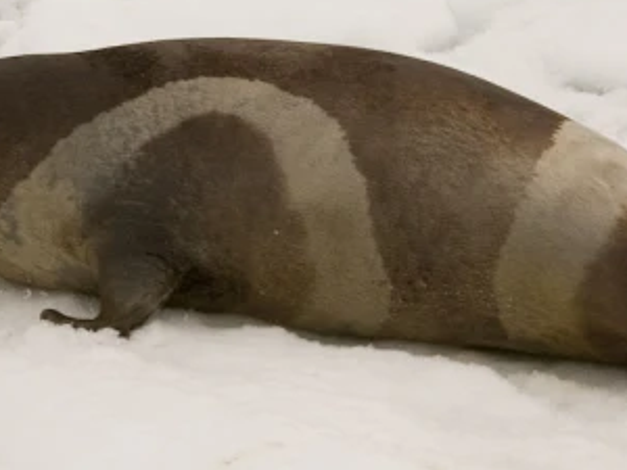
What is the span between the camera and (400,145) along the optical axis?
3.92 meters

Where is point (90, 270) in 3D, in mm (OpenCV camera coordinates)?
(-541, 86, 4111)

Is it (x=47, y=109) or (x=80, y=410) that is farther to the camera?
(x=47, y=109)

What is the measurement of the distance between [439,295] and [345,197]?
316mm

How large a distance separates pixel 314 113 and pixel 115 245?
0.56m

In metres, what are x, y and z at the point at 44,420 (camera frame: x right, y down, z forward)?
(-0.50, 0.35, 3.16)

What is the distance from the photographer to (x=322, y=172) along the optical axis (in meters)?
3.94

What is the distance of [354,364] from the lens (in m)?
3.68

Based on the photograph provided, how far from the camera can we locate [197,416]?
10.5ft

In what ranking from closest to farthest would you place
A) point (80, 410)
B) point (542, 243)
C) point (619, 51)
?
point (80, 410) < point (542, 243) < point (619, 51)

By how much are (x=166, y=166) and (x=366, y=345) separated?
0.65 m

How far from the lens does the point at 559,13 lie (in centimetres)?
593

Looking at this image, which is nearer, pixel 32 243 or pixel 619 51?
pixel 32 243

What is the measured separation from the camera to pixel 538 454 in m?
3.24

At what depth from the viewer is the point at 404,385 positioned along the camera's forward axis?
3.56m

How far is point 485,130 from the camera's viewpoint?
3.94m

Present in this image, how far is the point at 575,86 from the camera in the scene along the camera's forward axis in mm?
5420

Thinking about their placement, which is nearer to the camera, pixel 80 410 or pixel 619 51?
pixel 80 410

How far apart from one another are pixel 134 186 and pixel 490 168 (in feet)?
2.77

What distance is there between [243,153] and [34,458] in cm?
120

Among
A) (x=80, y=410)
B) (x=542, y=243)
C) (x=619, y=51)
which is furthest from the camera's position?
(x=619, y=51)

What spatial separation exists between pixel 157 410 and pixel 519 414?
0.75m

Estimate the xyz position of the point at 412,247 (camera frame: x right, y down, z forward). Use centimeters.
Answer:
(23, 3, 386)
